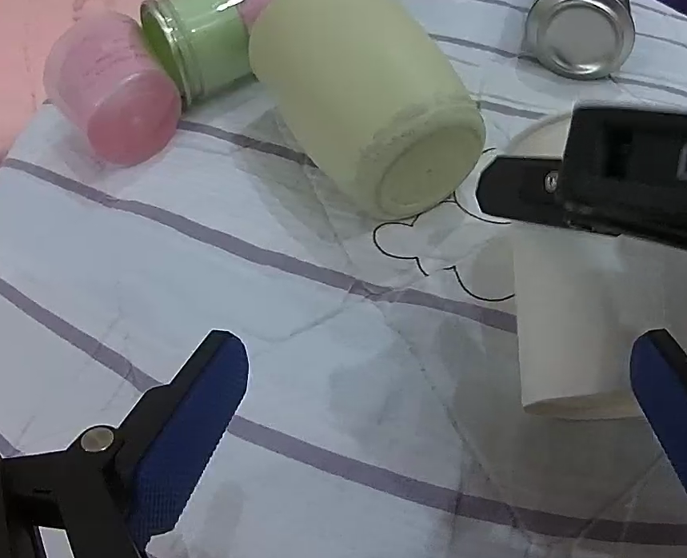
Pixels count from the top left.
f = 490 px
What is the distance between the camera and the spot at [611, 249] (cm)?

11.7 cm

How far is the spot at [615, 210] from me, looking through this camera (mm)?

73 mm

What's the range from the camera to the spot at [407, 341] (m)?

0.172 m

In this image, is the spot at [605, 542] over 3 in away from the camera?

yes

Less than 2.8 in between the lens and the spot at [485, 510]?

no

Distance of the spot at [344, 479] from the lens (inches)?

5.8 in

